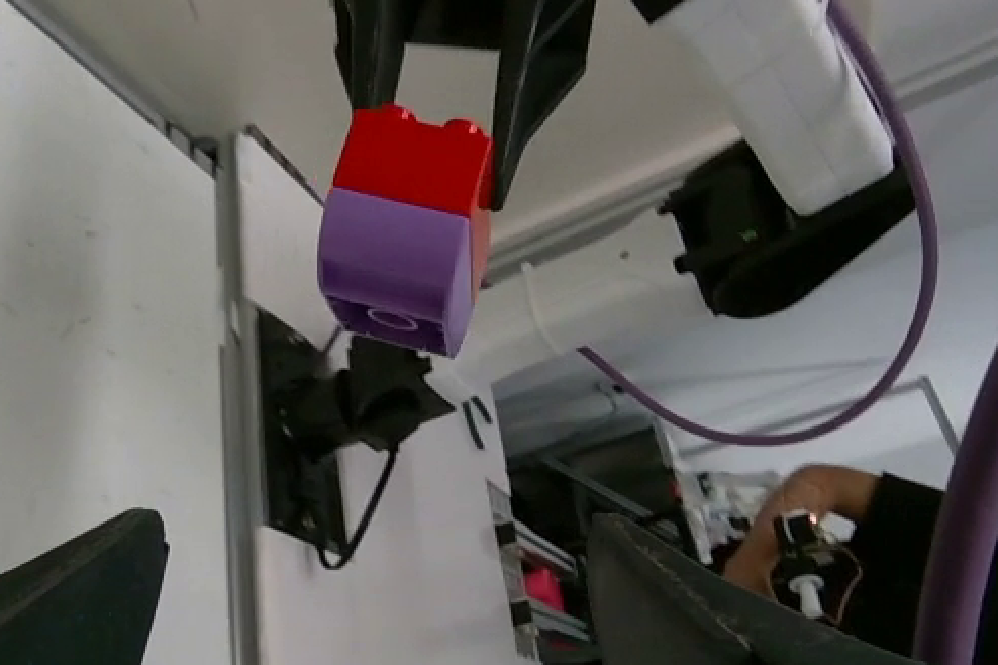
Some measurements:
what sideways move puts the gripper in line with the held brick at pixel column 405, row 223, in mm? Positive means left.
-6
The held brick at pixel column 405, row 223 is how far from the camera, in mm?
173
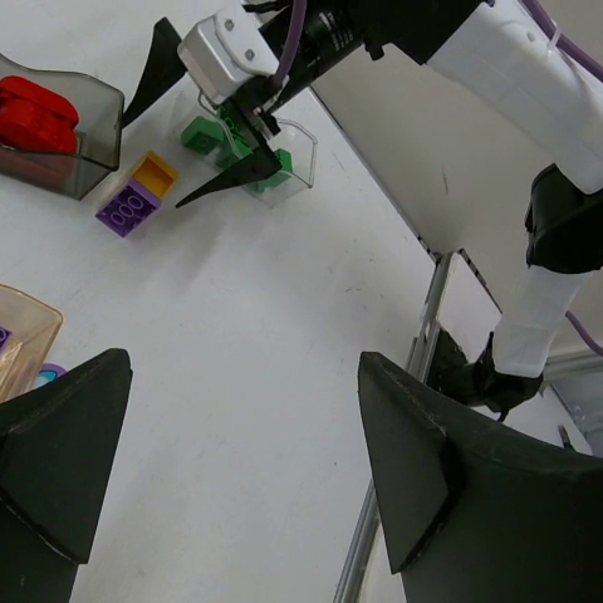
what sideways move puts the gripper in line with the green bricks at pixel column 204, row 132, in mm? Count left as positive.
55
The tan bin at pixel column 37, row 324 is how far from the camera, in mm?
331
